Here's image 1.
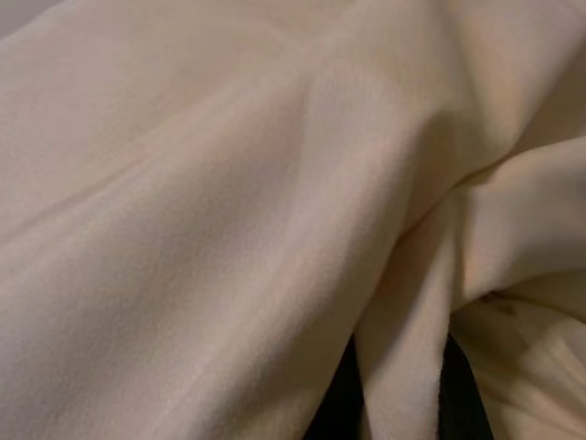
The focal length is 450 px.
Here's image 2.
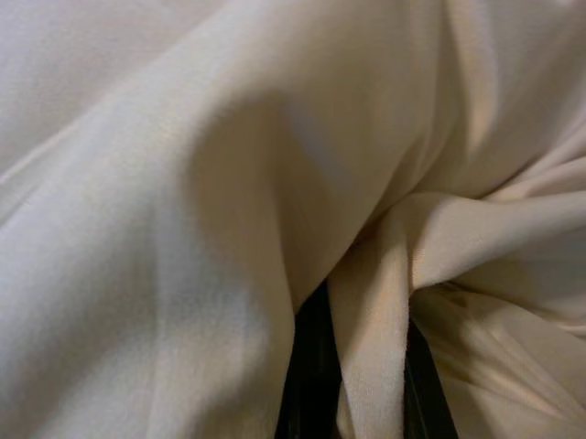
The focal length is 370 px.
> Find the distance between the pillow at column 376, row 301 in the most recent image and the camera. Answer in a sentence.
Relative to the camera, the pillow at column 376, row 301 in the most recent image sits at a depth of 0.068 metres.
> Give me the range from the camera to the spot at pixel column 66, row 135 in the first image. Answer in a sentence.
Relative to the camera, the spot at pixel column 66, row 135 in the first image sits at a depth of 0.090 metres.
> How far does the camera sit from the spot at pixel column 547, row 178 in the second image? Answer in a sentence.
The spot at pixel column 547, row 178 in the second image lies at roughly 0.086 metres from the camera.
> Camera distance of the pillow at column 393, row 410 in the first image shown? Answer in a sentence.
The image puts the pillow at column 393, row 410 in the first image shown at a depth of 0.064 metres.
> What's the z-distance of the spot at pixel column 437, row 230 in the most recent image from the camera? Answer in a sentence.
The z-distance from the camera to the spot at pixel column 437, row 230 in the most recent image is 0.077 metres.
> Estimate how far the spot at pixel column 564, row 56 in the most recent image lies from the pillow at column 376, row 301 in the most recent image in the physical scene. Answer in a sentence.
The pillow at column 376, row 301 in the most recent image and the spot at pixel column 564, row 56 in the most recent image sit about 0.068 metres from each other.
